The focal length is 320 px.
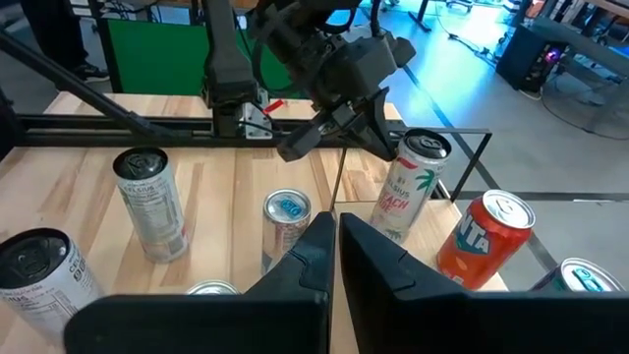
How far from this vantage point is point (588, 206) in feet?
6.338

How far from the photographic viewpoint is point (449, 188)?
1908 mm

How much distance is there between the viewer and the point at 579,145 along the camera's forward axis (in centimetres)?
246.7

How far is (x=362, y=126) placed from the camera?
0.336 metres

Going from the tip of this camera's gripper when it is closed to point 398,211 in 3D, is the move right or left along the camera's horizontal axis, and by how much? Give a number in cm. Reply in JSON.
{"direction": "right", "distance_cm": 9.2}

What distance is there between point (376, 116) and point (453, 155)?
2.023 m

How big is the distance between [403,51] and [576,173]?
98.92 inches

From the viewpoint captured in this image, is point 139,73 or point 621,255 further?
point 621,255

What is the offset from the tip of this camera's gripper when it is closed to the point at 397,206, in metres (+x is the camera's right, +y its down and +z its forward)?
(0.090, 0.020, 0.270)

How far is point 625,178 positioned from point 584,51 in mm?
1150

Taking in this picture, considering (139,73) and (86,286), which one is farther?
(139,73)

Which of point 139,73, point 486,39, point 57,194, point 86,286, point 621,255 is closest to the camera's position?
point 86,286

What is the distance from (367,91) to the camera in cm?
28.5

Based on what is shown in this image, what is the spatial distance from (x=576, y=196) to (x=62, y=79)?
2.561 meters

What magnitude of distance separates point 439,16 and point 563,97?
2210mm

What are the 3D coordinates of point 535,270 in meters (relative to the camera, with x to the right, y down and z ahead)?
(1.081, 0.474, 1.534)

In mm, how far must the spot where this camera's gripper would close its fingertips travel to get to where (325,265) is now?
42

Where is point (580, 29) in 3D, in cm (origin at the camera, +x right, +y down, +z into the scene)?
(262.3, -140.2, 309.3)

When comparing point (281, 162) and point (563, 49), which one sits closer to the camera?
point (281, 162)

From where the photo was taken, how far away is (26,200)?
1.545ft

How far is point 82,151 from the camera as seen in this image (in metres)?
0.561

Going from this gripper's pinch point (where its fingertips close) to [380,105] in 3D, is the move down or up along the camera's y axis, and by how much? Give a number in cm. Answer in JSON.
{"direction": "up", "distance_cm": 9.1}

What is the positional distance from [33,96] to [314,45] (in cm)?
247.4

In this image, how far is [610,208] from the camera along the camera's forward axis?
76.34 inches

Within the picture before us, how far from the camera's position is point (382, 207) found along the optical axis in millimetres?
398

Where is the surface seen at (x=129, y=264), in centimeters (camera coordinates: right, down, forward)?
(-24.1, 11.9, 41.7)

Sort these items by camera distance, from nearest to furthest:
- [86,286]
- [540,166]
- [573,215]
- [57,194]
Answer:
[86,286] < [57,194] < [573,215] < [540,166]
